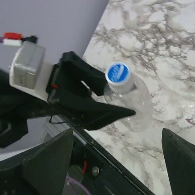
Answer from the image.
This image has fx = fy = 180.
For a two-finger grasp, how wide is the white cap at <118, 74>? In inches, please. Answer in JSON.
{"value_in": 1}
How far does the white cap at <118, 74> lie from the point of view of this shot? In inches, please. Answer in JSON.
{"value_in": 8}
